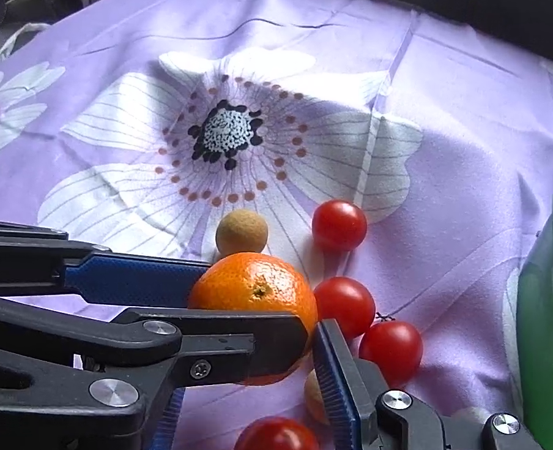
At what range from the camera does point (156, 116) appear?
25.6 centimetres

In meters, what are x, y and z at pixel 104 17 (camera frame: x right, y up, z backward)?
(-0.233, 0.289, -0.425)

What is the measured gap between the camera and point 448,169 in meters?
0.200

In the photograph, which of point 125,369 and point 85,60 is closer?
point 125,369

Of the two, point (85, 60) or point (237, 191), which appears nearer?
point (237, 191)

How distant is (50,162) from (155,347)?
199mm

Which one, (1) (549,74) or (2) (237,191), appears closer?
(2) (237,191)

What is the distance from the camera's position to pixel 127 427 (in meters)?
0.040

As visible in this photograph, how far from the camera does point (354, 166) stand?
0.214 m

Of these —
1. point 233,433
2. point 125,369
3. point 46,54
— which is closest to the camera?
point 125,369

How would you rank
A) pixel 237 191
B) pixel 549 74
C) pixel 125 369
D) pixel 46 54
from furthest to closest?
pixel 46 54
pixel 549 74
pixel 237 191
pixel 125 369

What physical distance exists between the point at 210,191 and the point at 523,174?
0.218 meters

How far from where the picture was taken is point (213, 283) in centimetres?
11.4

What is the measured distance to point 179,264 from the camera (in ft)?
0.436

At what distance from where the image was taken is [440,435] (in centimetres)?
6.5

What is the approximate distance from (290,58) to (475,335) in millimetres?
256

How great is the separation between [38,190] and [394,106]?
0.230 m

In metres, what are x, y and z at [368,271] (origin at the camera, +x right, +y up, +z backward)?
(0.047, -0.024, -0.188)

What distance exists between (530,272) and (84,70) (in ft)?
1.317

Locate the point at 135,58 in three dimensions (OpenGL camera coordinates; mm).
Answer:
(-121, 147, -291)

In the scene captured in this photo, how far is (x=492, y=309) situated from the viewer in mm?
138

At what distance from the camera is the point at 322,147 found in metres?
0.224

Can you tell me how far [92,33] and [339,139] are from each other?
0.373 metres
